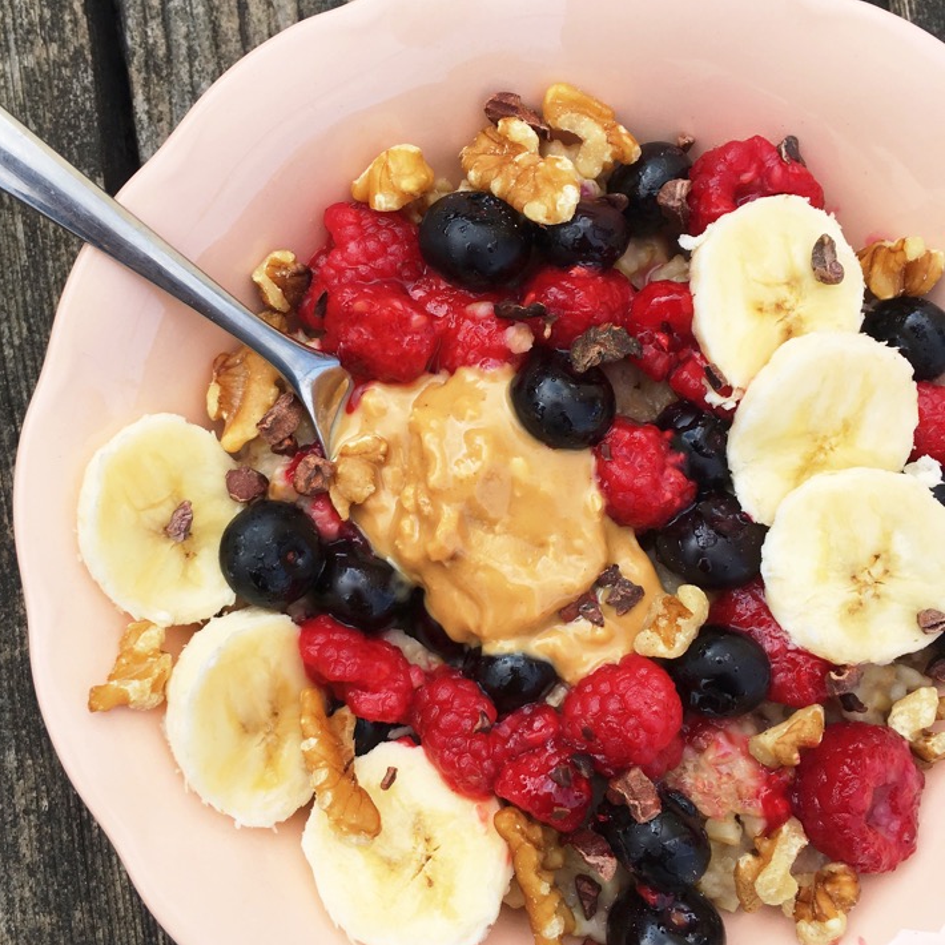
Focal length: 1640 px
<question>How far does the chopped walnut at (538, 885) sit from the creamy nut butter swirl at (495, 519)? Round it.</question>
<answer>6 centimetres.</answer>
<question>Would a 3 centimetres slot accommodate the raspberry at (860, 796) widthwise? (Y/N)</question>
<answer>Y.</answer>
<question>I'd like the real length of the creamy nut butter swirl at (495, 519), please. Round it.</question>
<answer>6 centimetres.</answer>
<question>In the real world, how long is the dark blueberry at (656, 845)? Round it.</question>
<answer>2 centimetres.</answer>
